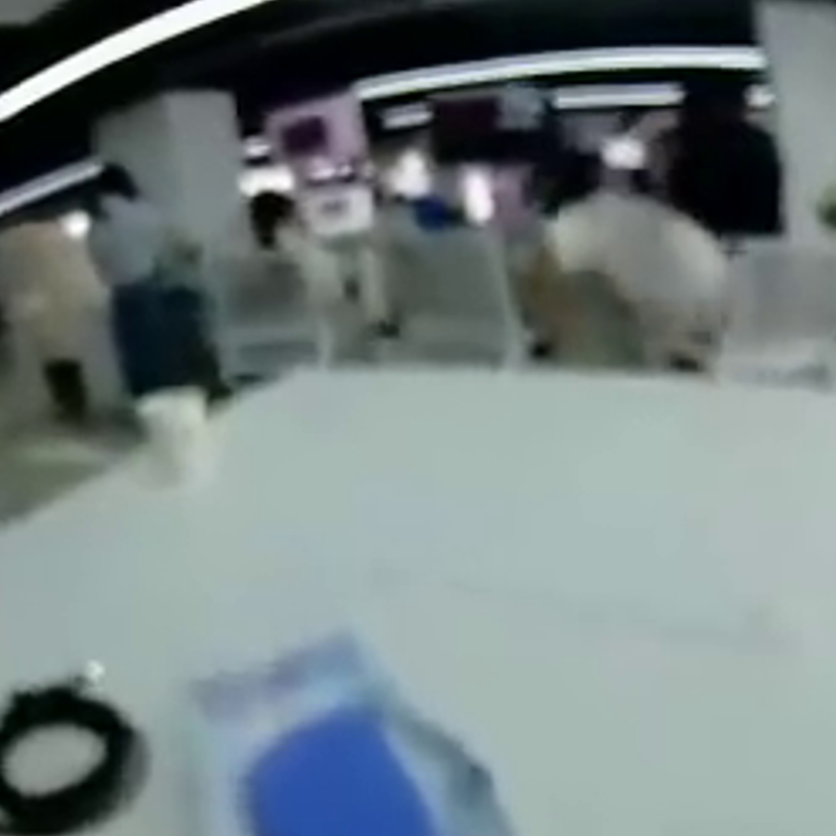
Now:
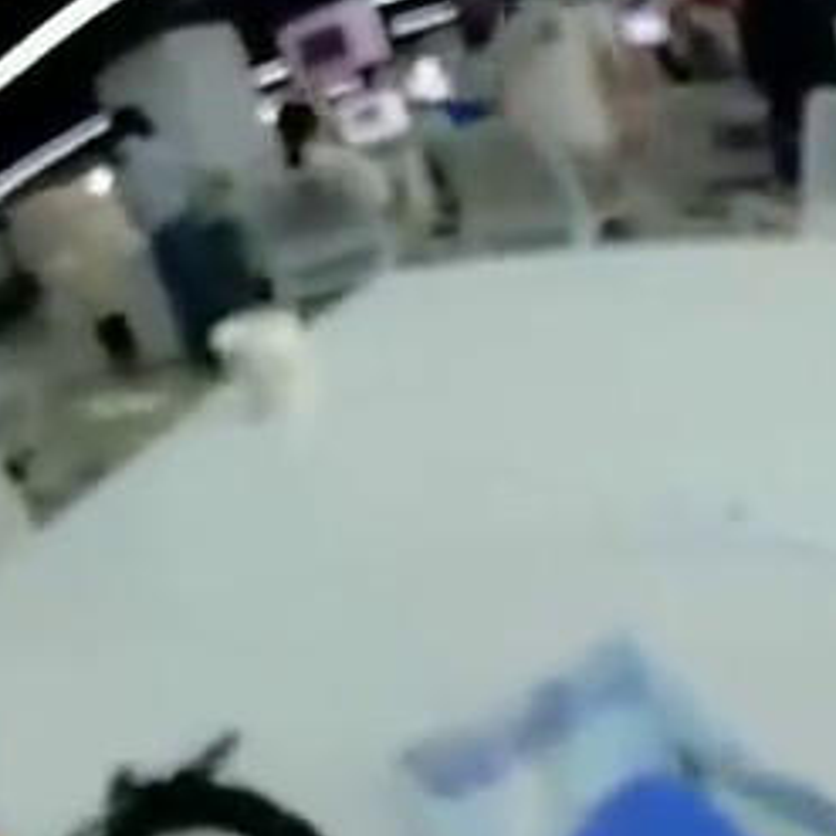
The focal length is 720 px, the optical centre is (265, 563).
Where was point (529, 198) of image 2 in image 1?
[470, 309]
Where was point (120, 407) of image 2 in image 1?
[56, 452]
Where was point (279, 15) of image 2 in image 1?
[271, 97]
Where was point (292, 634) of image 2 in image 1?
[148, 623]
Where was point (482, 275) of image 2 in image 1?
[387, 382]
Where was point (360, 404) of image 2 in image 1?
[241, 475]
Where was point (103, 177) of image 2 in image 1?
[81, 223]
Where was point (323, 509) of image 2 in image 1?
[191, 546]
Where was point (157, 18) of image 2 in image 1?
[160, 78]
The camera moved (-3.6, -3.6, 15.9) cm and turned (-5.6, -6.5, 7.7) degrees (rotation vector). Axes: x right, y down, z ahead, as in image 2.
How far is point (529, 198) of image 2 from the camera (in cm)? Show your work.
Same point in image 1: (470, 309)
Lens distortion: too large to triangulate
Depth ≈ 180.1 cm
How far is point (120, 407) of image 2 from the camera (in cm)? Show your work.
Same point in image 1: (56, 452)
Lens distortion: too large to triangulate
Depth ≈ 377.5 cm
